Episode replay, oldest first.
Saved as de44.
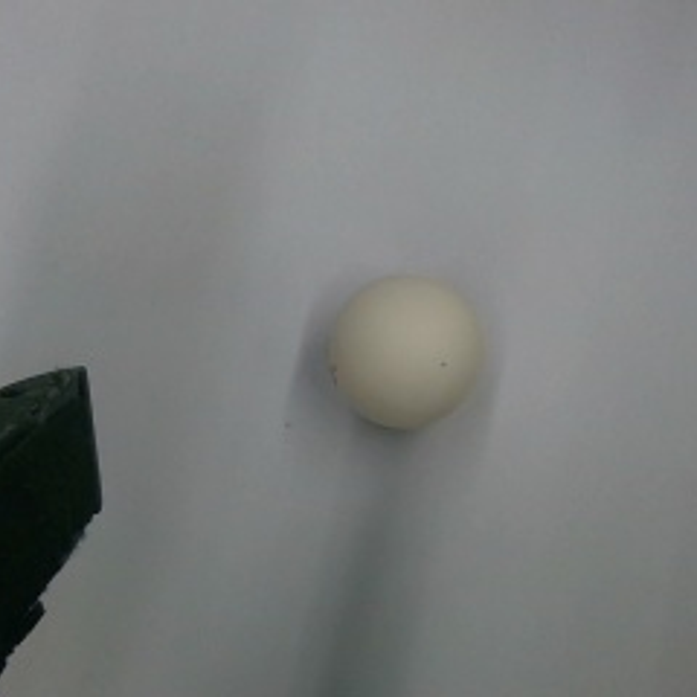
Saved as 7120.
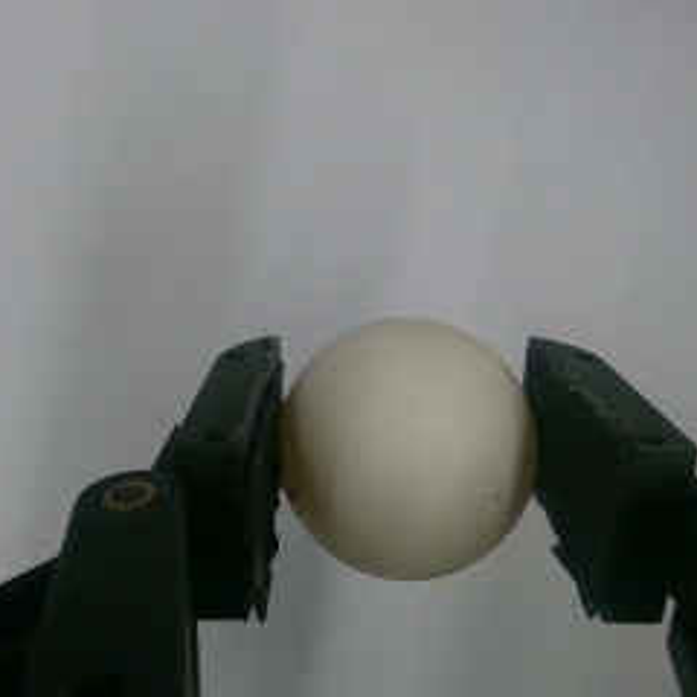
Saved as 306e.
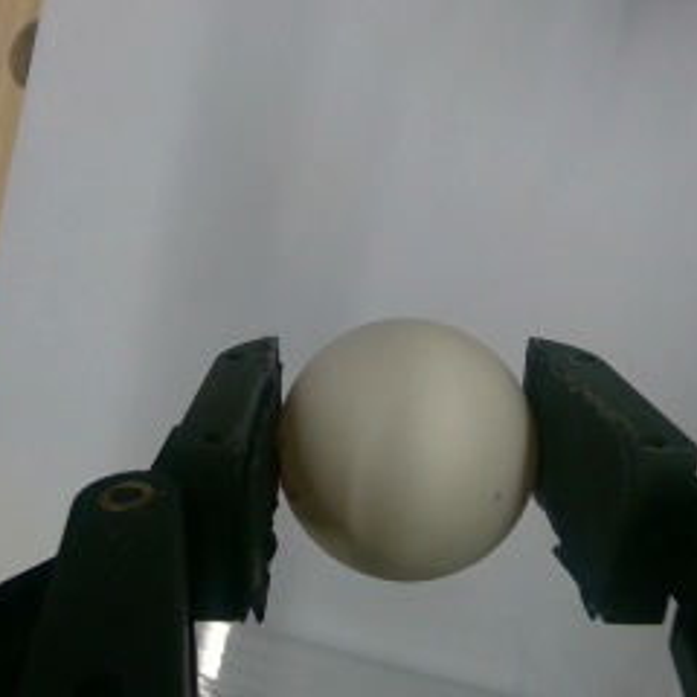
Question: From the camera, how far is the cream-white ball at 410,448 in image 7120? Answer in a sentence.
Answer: It's roughly 7.6 centimeters from the lens.

